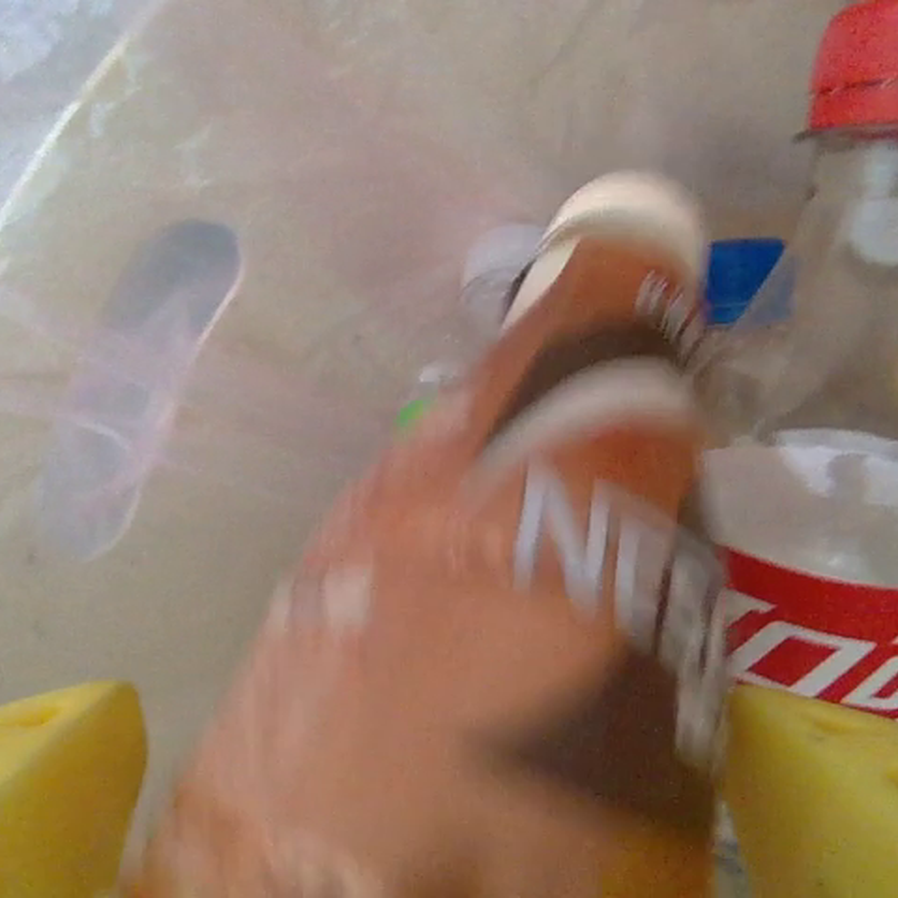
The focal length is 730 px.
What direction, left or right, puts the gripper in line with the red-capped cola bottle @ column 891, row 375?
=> Right
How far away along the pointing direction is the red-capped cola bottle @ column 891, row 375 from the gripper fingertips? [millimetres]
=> About 36 mm
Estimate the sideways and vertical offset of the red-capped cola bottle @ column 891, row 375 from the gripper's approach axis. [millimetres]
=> Right 70 mm / up 33 mm
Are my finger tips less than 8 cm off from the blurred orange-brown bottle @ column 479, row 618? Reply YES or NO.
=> YES
